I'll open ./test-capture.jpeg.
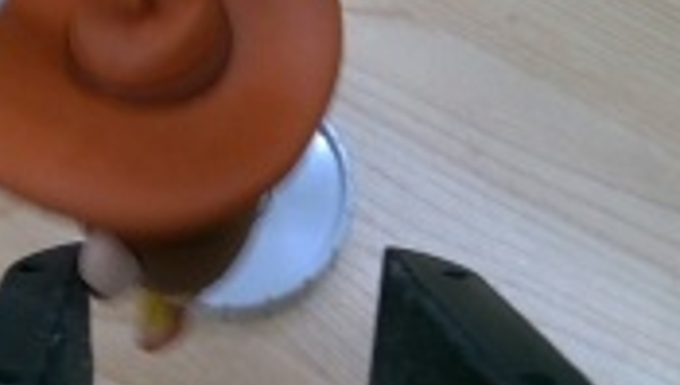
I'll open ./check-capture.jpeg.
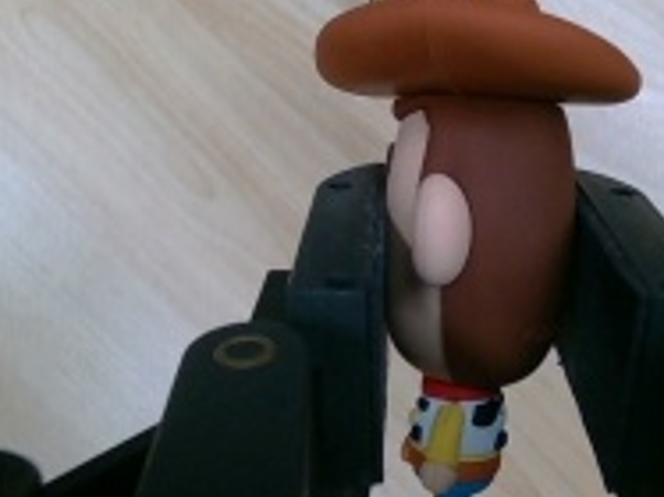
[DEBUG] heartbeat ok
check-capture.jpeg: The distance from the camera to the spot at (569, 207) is 8.9 centimetres.
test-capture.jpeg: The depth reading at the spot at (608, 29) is 24.6 centimetres.
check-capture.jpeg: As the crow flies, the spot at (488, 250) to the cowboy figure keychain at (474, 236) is 0.2 centimetres.
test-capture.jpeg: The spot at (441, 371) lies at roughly 9.0 centimetres from the camera.
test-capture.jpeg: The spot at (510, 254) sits 22.0 centimetres from the camera.
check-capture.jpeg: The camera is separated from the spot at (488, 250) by 8.4 centimetres.
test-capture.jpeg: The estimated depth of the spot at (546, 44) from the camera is 24.2 centimetres.
